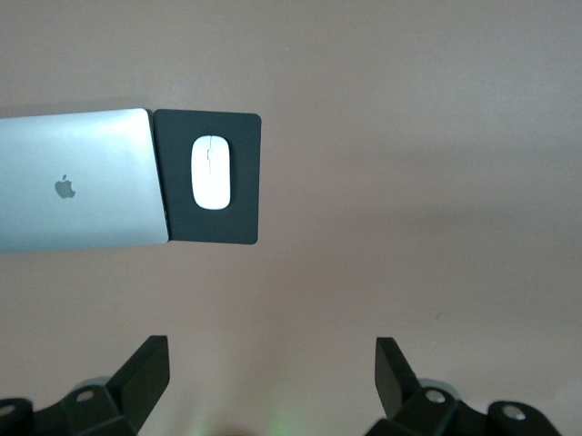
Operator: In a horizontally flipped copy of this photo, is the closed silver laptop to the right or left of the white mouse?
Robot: right
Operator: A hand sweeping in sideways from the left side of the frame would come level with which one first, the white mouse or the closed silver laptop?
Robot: the closed silver laptop
